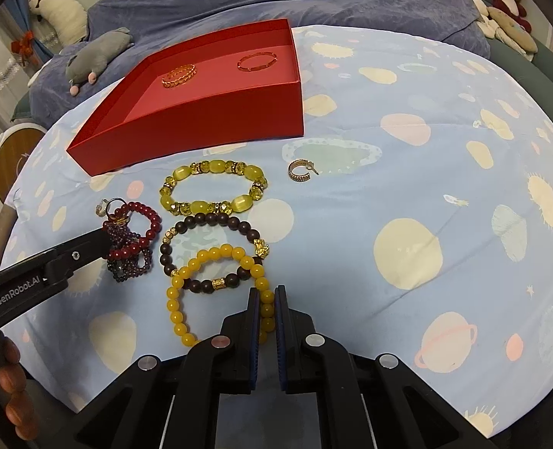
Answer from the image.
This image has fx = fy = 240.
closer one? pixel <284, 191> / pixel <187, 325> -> pixel <187, 325>
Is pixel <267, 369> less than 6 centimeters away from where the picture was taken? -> no
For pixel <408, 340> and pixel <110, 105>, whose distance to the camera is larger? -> pixel <110, 105>
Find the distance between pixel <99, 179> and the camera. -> 20.4 centimeters
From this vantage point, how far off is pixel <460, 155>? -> 15.2 centimeters
